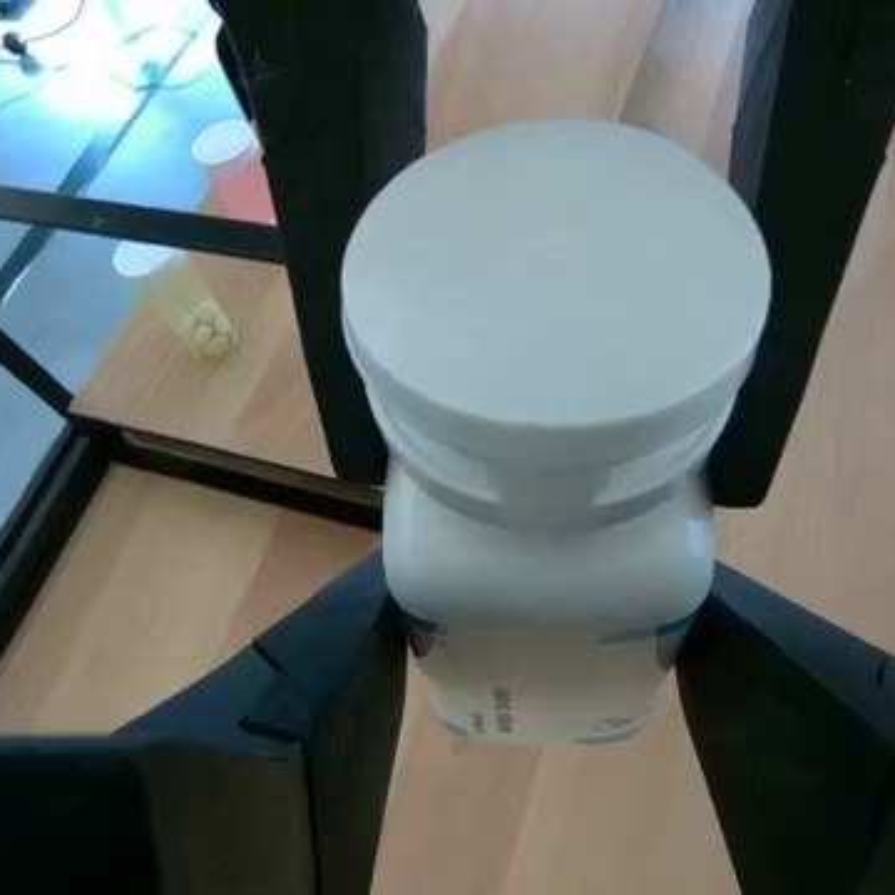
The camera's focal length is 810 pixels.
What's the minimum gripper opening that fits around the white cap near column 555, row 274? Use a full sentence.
The real-world width of the white cap near column 555, row 274 is close to 0.035 metres.
